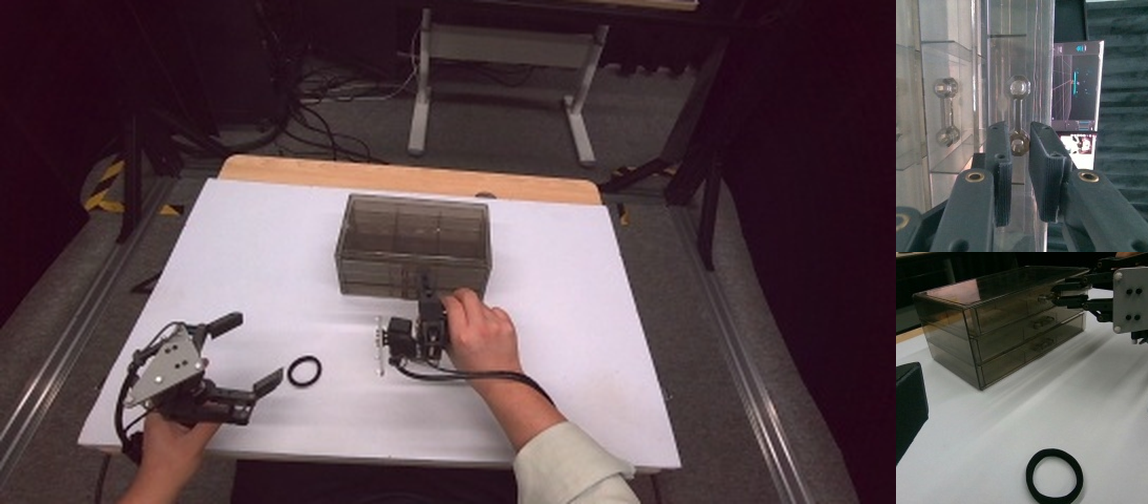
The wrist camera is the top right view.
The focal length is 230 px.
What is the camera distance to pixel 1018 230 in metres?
0.120

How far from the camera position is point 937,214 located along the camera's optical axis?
0.061 metres

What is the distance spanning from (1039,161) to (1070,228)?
25mm

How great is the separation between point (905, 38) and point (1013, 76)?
0.065 meters

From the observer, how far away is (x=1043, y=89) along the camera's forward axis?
102 millimetres

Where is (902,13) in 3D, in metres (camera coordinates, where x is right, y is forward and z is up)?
(-0.060, 0.108, 0.057)

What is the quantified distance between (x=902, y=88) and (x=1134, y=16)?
2.128 meters

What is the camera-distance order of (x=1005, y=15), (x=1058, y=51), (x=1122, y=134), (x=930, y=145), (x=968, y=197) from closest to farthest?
(x=968, y=197) → (x=1005, y=15) → (x=930, y=145) → (x=1058, y=51) → (x=1122, y=134)

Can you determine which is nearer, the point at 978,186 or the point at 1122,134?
the point at 978,186

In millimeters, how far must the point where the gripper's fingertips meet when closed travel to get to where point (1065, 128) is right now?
1598

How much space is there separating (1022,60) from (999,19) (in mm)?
19

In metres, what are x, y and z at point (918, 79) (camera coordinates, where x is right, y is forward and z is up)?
(-0.056, 0.117, 0.025)

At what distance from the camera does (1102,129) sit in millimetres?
2051

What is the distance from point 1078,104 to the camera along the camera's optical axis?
1.636 m

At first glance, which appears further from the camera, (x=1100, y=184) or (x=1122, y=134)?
(x=1122, y=134)

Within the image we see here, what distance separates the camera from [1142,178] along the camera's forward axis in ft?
6.987

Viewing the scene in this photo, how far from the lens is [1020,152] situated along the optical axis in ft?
0.357

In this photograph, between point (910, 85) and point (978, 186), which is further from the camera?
point (910, 85)

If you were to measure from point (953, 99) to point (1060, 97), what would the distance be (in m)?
1.565

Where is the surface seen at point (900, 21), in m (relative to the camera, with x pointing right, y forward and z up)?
(-0.063, 0.113, 0.055)

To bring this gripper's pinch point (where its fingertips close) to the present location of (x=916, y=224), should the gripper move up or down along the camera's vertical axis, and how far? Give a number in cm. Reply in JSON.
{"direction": "down", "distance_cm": 1.7}

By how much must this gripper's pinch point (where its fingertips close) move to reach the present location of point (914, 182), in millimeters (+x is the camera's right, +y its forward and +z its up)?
(-56, 5, -24)

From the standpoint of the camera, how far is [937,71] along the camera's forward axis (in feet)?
0.350

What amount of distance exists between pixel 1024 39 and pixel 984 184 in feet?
0.201

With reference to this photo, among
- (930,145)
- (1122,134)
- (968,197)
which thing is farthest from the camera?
(1122,134)

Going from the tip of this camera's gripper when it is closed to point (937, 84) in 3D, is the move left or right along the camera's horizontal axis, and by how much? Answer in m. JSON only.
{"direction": "left", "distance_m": 0.039}

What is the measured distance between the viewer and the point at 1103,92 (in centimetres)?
198.0
